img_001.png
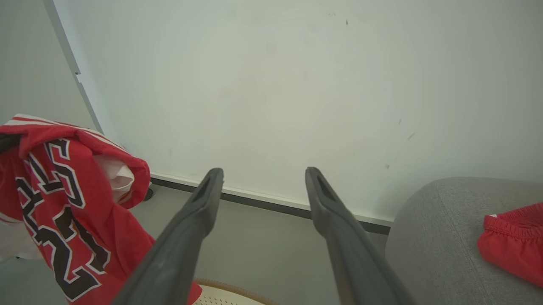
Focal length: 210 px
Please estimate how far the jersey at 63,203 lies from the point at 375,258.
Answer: approx 27.3cm
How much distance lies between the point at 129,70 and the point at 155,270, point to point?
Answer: Around 83.3cm.
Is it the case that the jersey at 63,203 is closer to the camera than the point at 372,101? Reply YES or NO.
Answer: YES
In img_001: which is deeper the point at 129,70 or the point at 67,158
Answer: Farther: the point at 129,70
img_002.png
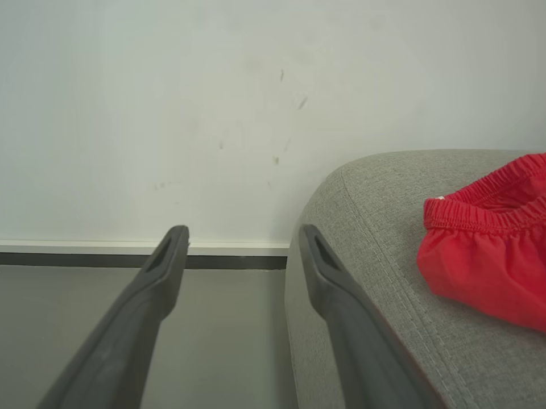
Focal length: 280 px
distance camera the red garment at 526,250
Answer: The depth is 14.1cm.
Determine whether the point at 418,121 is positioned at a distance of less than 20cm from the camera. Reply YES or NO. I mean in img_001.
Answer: NO
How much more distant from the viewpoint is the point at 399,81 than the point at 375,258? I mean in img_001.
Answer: Around 37.4cm deeper.
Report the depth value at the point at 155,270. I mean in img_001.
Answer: 6.0cm from the camera.
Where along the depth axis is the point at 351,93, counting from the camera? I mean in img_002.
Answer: 40.4cm, roughly.
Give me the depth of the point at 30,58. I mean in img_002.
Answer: It's about 34.6cm away.
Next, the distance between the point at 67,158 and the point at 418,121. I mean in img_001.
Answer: Somewhere around 60.7cm.
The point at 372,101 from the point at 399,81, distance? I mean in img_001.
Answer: Best guess: 6.5cm.
